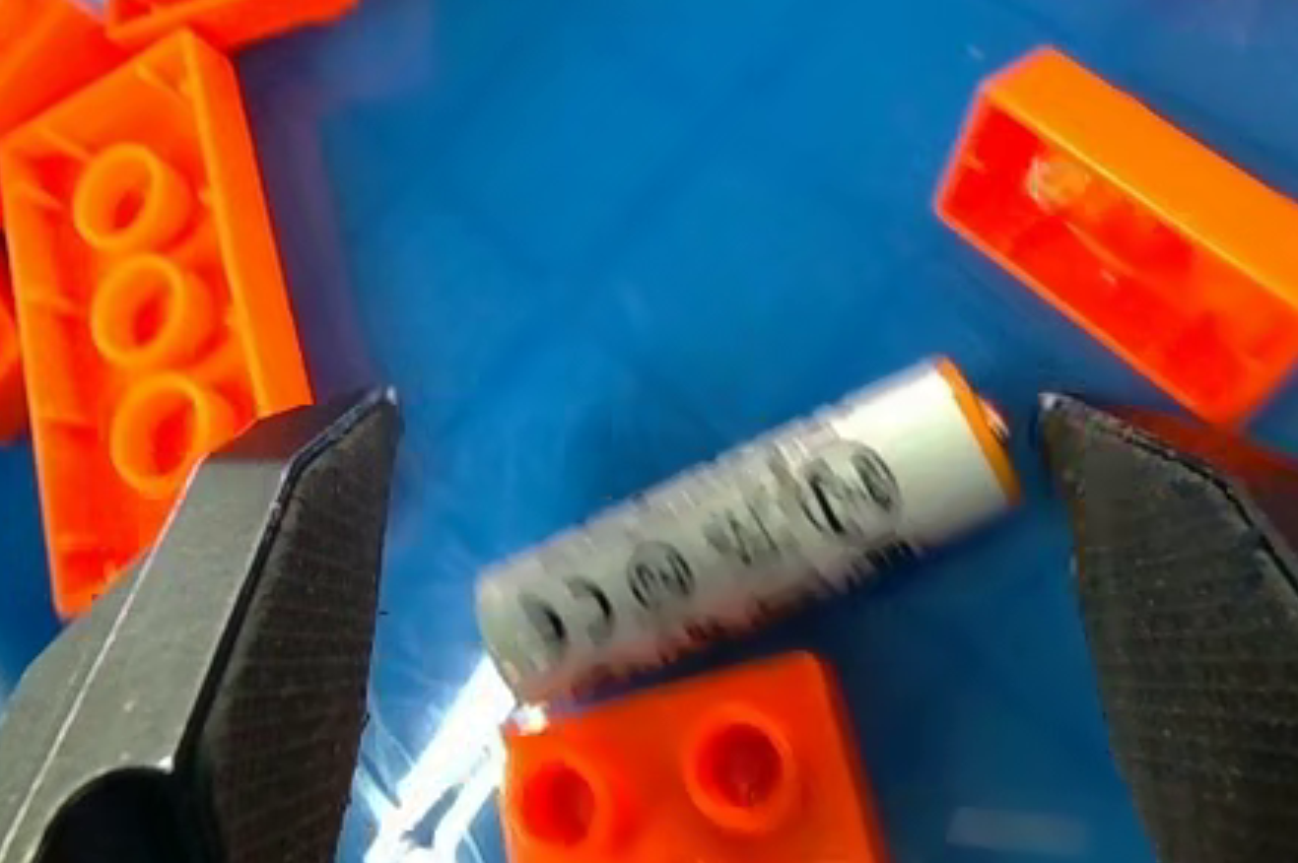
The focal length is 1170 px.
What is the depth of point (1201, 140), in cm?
10.9
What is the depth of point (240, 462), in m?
0.080
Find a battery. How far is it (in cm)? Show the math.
Location: (891, 474)
Opposite edges: (492, 658), (998, 422)
Span in the image = √((998 - 492)² + (658 - 422)²) = 558 px
Physical span ≈ 4.9 cm
Depth = focal length · physical span / span in the image = 1170 · 4.9 / 558 = 10.3 cm
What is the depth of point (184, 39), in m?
0.139
